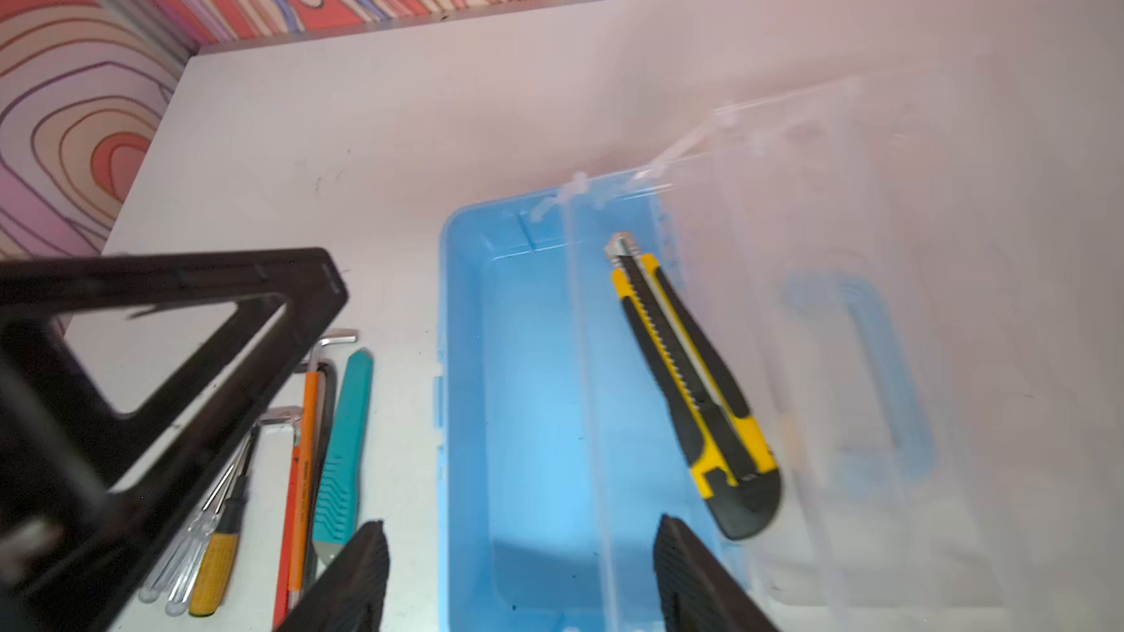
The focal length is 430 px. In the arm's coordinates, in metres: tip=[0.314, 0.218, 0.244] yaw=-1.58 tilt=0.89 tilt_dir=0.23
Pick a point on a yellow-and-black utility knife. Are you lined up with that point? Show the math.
Yellow-and-black utility knife: pixel (729, 460)
Spot straight below the gripper: (606, 502)
Offset right in the picture ≈ 0.069 m
Offset up in the picture ≈ 0.021 m
Picture right, in the arm's axes = (cos(yaw), sin(yaw)) = (cos(-1.58), sin(-1.58)) = (-0.009, -1.000)
Picture up, in the arm's axes = (-sin(yaw), cos(yaw)) = (1.000, -0.009)
Move = offset right · picture right + offset up · picture up = 0.069 · (-0.009, -1.000) + 0.021 · (1.000, -0.009) = (0.020, -0.069) m
Target = tip + move = (0.314, 0.218) + (0.020, -0.069) = (0.334, 0.149) m
Distance to move = √(0.020² + (-0.069)²) = 0.072 m
Lined up (within 0.02 m)? 0.072 ≥ 0.02, so no
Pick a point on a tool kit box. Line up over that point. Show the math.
Tool kit box: pixel (945, 559)
Spot straight below the gripper: (606, 502)
Offset right in the picture ≈ 0.186 m
Offset up in the picture ≈ -0.027 m
Picture right, in the arm's axes = (cos(yaw), sin(yaw)) = (cos(-1.58), sin(-1.58)) = (-0.009, -1.000)
Picture up, in the arm's axes = (-sin(yaw), cos(yaw)) = (1.000, -0.009)
Move = offset right · picture right + offset up · picture up = 0.186 · (-0.009, -1.000) + (-0.027) · (1.000, -0.009) = (-0.029, -0.186) m
Target = tip + move = (0.314, 0.218) + (-0.029, -0.186) = (0.285, 0.032) m
Distance to move = √((-0.029)² + (-0.186)²) = 0.188 m
Already lined up (within 0.02 m)? 0.188 ≥ 0.02, so no
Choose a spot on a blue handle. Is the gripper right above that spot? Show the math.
Blue handle: pixel (338, 483)
Spot straight below the gripper: (606, 502)
Offset right in the picture ≈ -0.207 m
Offset up in the picture ≈ 0.013 m
Picture right, in the arm's axes = (cos(yaw), sin(yaw)) = (cos(-1.58), sin(-1.58)) = (-0.009, -1.000)
Picture up, in the arm's axes = (-sin(yaw), cos(yaw)) = (1.000, -0.009)
Move = offset right · picture right + offset up · picture up = -0.207 · (-0.009, -1.000) + 0.013 · (1.000, -0.009) = (0.015, 0.207) m
Target = tip + move = (0.314, 0.218) + (0.015, 0.207) = (0.329, 0.425) m
Distance to move = √(0.015² + 0.207²) = 0.208 m
Lined up (within 0.02 m)? 0.208 ≥ 0.02, so no
